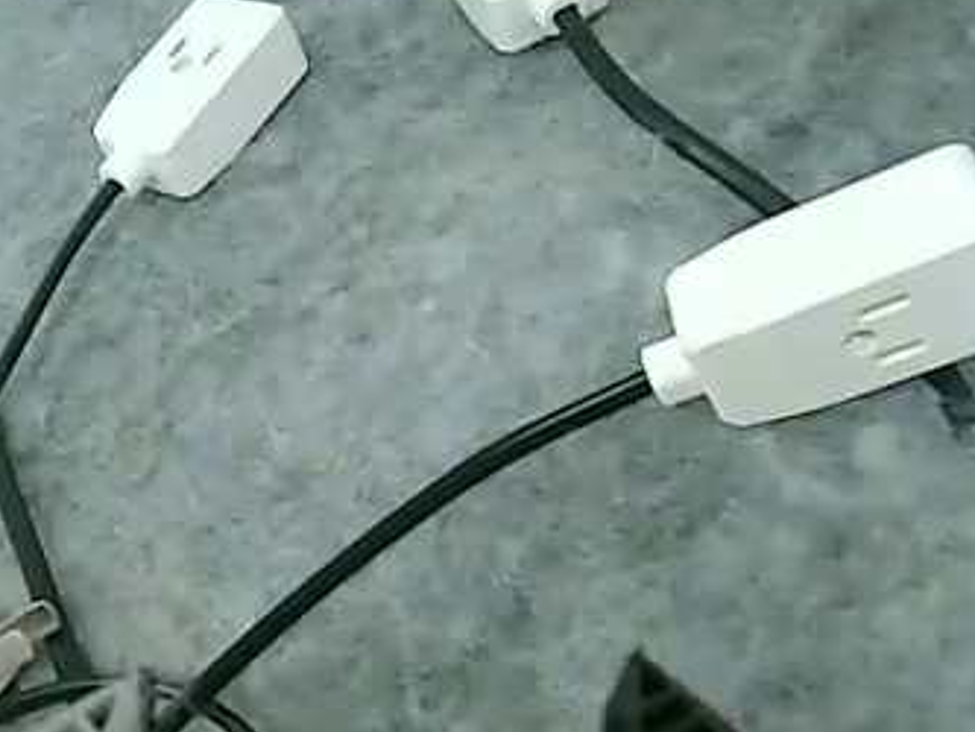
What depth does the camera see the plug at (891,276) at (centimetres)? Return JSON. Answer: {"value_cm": 19.8}
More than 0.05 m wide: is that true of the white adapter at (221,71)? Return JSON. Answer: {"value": false}
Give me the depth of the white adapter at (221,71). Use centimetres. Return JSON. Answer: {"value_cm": 30.7}
